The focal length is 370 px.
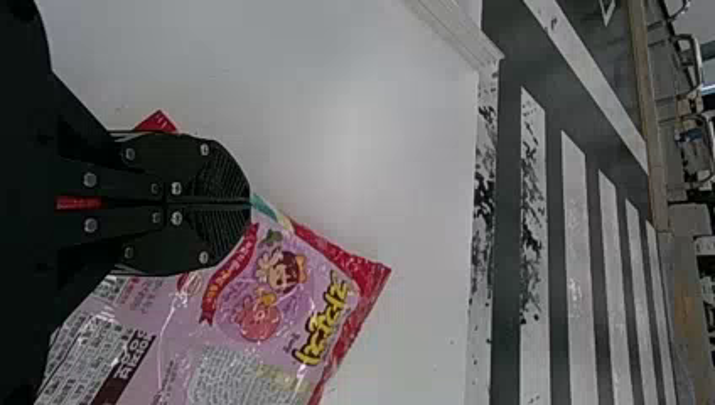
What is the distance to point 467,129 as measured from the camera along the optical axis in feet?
1.838

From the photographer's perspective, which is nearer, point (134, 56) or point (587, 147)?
point (134, 56)

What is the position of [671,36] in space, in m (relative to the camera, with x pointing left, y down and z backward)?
(-5.498, -2.935, -6.480)

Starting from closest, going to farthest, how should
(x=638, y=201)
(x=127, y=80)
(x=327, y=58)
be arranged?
(x=127, y=80) < (x=327, y=58) < (x=638, y=201)

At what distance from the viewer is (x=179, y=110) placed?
28.0 cm

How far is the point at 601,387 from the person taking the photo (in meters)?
2.812

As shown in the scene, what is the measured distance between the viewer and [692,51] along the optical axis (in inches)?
283.79

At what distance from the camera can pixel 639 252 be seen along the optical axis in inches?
166.89

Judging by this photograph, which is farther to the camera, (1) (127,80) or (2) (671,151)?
(2) (671,151)

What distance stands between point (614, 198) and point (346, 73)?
4338mm

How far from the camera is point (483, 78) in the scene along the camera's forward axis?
7.281 ft

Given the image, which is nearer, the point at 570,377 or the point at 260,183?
the point at 260,183

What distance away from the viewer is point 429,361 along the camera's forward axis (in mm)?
421

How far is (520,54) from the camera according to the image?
2.665m

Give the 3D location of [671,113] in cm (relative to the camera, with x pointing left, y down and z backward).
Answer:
(-473.9, -133.7, -557.4)

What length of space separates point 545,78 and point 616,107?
2279mm

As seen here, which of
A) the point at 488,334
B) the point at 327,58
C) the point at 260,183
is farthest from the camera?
the point at 488,334

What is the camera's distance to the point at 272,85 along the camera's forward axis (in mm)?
339

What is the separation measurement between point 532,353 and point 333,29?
90.36 inches

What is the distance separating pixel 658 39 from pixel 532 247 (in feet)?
21.152

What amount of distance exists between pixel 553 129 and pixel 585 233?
937 mm

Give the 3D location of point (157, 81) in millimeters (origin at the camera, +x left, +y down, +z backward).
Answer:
(154, -89, -273)

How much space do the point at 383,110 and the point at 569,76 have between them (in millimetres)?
3648
